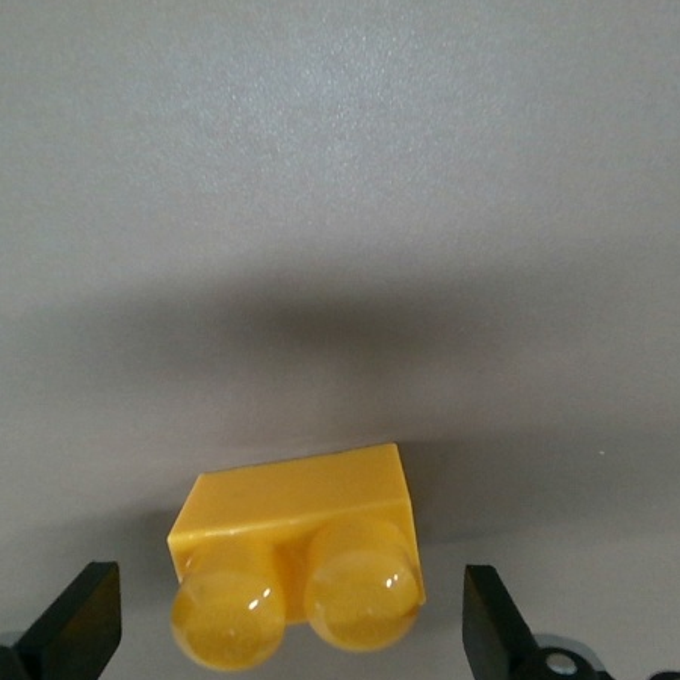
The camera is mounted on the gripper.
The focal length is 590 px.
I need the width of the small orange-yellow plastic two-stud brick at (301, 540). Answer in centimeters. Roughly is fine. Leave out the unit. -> 6
